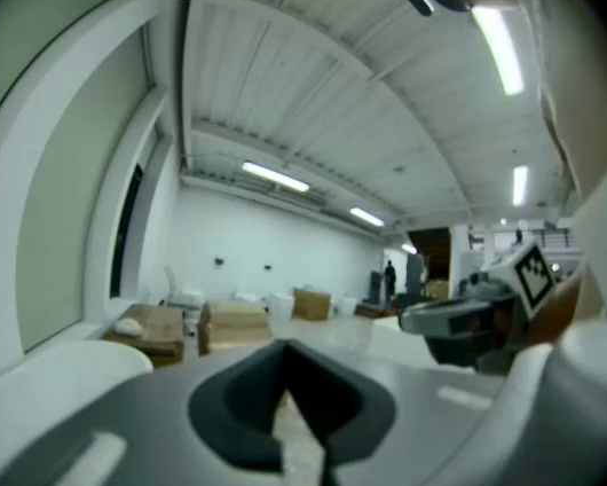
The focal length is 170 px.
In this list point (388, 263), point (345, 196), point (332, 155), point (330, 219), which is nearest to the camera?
point (332, 155)

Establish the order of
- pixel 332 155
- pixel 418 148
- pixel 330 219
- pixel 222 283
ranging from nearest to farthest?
pixel 418 148 → pixel 332 155 → pixel 222 283 → pixel 330 219

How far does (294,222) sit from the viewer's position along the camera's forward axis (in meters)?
4.289

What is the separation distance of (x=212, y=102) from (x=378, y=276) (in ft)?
20.514

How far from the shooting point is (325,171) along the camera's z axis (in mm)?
2842

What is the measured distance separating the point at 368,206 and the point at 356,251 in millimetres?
1633

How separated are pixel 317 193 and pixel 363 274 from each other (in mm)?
3193

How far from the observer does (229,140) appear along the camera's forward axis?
6.638 feet

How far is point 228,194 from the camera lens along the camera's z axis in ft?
11.452

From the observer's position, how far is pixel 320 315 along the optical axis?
141.71 inches

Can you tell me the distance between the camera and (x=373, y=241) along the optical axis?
5910mm

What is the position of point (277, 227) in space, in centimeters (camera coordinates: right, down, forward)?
(-60.3, -37.0, 404.1)

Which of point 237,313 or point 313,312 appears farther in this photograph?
point 313,312

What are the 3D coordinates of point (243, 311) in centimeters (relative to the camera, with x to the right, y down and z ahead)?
(-51.2, 58.7, 136.0)

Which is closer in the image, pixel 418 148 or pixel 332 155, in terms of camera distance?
pixel 418 148

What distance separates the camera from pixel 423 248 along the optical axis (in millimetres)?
4850

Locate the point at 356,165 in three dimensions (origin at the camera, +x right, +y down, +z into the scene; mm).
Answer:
(875, -1259, 2685)

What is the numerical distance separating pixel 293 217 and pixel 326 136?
2.350 m

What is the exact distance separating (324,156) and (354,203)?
1872 mm

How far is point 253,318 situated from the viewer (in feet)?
4.412

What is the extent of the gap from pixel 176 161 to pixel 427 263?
20.010 feet

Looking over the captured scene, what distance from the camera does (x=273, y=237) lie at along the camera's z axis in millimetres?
3955
